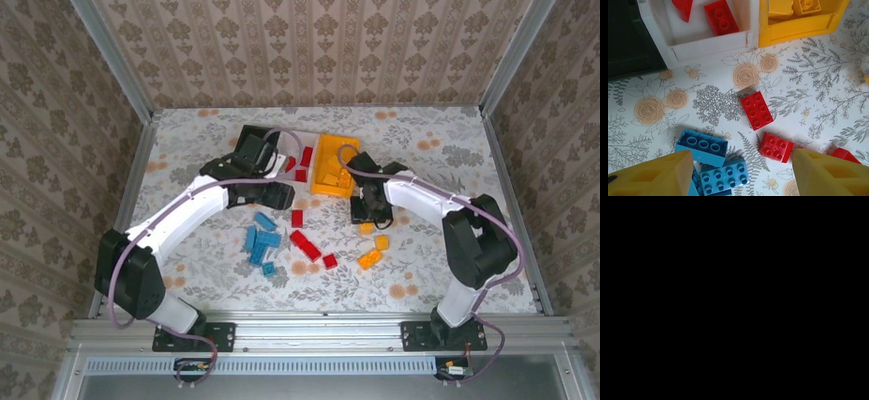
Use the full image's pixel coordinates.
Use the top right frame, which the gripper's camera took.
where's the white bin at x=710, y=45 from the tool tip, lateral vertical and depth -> 3.9 centimeters left, then 4.6 centimeters up, then 13.3 centimeters forward
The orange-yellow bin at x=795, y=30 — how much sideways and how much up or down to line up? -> 7.3 centimeters right, then 6.1 centimeters up
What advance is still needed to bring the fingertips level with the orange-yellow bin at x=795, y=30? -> Approximately 16.1 centimeters
